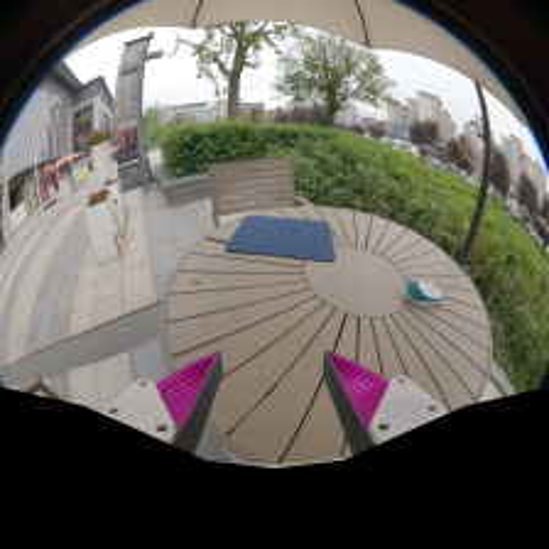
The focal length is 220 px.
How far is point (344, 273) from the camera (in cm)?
44.3
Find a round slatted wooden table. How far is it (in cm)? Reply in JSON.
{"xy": [295, 319], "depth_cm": 34.4}
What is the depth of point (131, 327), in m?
1.141
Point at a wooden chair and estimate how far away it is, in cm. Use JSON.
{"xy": [253, 187], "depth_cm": 106.9}
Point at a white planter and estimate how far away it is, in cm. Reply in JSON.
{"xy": [106, 226], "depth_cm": 154.2}
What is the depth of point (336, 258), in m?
0.487
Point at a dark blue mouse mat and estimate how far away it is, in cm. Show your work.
Location: (283, 238)
Edge pixels: (235, 232), (333, 242)
Apparent size = sqrt((333 - 235)**2 + (242 - 232)**2) = 99 px
Actual size ~ 25.8 cm
Distance from the camera = focal length * actual size / apparent size = 220 * 25.8 / 99 = 57.3 cm
